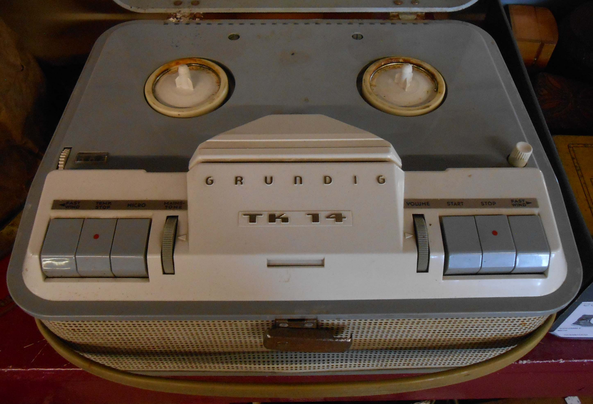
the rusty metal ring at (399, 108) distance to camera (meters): 0.421
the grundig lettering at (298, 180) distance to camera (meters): 0.353
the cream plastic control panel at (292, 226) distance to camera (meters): 0.344
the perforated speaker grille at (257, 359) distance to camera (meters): 0.411
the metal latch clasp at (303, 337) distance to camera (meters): 0.358
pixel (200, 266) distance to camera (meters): 0.345
